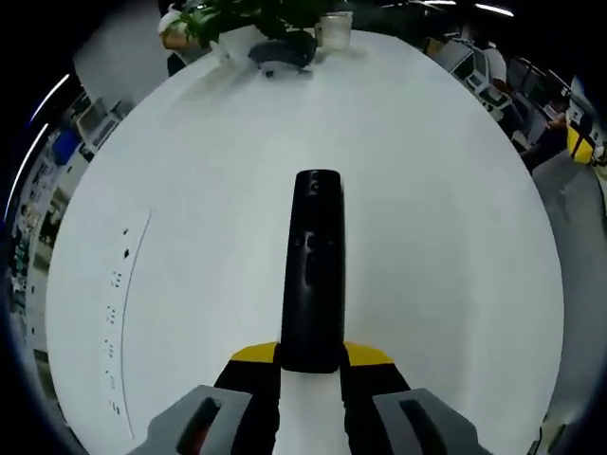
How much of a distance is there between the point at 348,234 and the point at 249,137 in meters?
0.168

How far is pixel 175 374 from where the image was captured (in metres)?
0.119

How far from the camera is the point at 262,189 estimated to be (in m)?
0.181

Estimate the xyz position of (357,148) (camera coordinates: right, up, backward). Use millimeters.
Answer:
(47, 102, -197)

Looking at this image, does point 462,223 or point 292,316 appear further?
point 462,223

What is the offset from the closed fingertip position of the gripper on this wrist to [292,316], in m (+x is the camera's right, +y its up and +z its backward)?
(-0.010, 0.007, 0.011)

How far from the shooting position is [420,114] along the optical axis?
0.750 ft

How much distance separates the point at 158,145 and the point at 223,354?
334 millimetres

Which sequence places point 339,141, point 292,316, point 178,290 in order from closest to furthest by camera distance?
point 292,316, point 178,290, point 339,141

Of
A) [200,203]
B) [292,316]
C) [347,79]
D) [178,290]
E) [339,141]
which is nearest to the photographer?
[292,316]

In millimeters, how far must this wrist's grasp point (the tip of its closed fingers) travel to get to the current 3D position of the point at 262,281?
49

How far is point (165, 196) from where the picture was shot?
18.8 centimetres

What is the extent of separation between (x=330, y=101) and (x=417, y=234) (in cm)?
22.1

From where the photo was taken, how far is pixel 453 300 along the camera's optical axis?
0.443ft

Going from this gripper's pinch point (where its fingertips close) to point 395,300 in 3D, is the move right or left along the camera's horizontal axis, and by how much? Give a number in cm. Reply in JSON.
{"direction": "right", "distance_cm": 6.5}

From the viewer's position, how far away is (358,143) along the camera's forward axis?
200 millimetres

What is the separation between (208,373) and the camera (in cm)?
12.2

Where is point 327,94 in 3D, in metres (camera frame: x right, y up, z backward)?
(0.022, 0.228, -0.247)

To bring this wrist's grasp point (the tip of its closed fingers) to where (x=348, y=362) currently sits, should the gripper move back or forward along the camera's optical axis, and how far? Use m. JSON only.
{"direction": "back", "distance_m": 0.044}

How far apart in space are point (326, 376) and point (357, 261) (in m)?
0.091

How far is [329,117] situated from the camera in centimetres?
22.1

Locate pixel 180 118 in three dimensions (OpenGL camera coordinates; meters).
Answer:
(-0.249, 0.234, -0.261)

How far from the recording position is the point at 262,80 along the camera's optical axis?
0.287 meters

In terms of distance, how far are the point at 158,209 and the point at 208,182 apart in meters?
0.072

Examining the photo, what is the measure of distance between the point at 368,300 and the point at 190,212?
0.609 ft

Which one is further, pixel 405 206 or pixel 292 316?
pixel 405 206

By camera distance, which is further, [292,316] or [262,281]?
[262,281]
